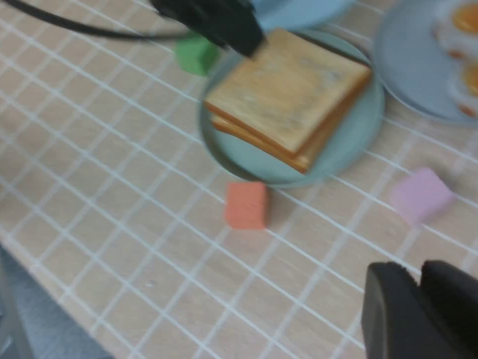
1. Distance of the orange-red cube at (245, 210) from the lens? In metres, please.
0.408 metres.
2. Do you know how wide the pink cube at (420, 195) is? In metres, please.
0.043 metres.
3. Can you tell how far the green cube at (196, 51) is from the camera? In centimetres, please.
49.7 centimetres.
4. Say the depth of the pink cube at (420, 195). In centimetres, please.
37.9 centimetres.
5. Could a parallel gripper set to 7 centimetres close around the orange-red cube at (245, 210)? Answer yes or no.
Yes.
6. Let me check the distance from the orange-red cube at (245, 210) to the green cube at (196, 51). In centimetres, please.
19.8 centimetres.
